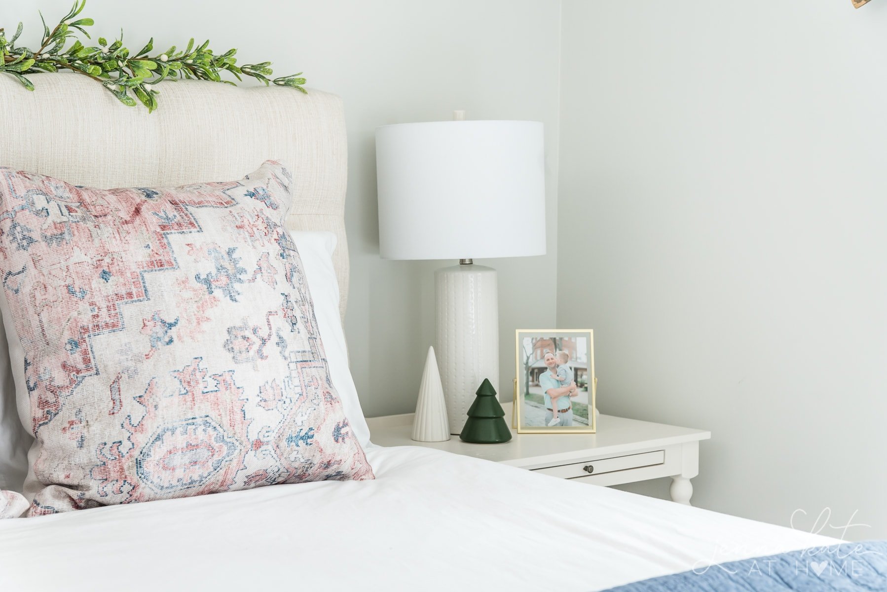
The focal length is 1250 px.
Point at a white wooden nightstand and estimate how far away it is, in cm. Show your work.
Position in the image: (579, 451)
Endpoints: (372, 435), (696, 459)
Span in the image = √((696 − 372)² + (459 − 435)²) = 325 px
Real span ≈ 61.6 cm
Distance = focal length × real span / span in the image = 1250 × 61.6 / 325 = 236.9 cm
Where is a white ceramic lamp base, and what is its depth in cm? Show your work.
Position in the image: (466, 335)
Endpoints: (461, 431), (468, 265)
Span in the image = √((468 − 461)² + (431 − 265)²) = 166 px
Real span ≈ 32.5 cm
Distance = focal length × real span / span in the image = 1250 × 32.5 / 166 = 244.7 cm
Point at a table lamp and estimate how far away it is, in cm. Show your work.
Position in the image: (464, 226)
Endpoints: (459, 112), (461, 428)
Span in the image = √((461 − 459)² + (428 − 112)²) = 316 px
Real span ≈ 59.7 cm
Distance = focal length × real span / span in the image = 1250 × 59.7 / 316 = 236.2 cm
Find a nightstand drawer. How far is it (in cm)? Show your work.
Position in the image: (604, 465)
Endpoints: (534, 471), (664, 456)
Span in the image = √((664 − 534)² + (471 − 456)²) = 131 px
Real span ≈ 24.5 cm
Distance = focal length × real span / span in the image = 1250 × 24.5 / 131 = 233.8 cm
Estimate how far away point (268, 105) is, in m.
2.207
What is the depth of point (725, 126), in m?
2.465
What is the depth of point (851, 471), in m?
2.283
